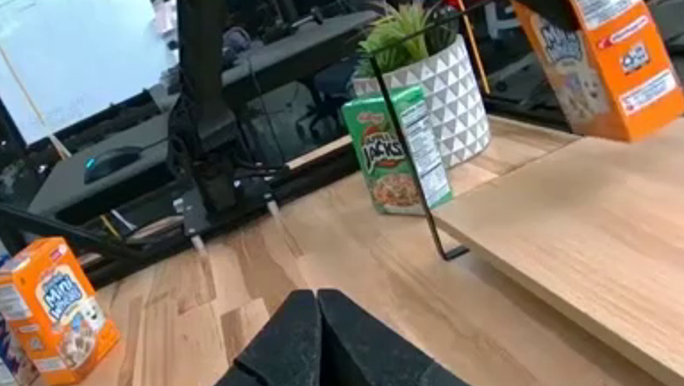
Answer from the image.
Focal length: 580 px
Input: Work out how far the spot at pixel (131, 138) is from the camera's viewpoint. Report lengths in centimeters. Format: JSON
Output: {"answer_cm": 124.7}
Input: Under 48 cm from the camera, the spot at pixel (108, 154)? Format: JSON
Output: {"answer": false}
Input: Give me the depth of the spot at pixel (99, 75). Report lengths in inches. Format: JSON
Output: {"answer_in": 107.6}
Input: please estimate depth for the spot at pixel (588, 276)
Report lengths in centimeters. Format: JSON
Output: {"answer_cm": 33.8}
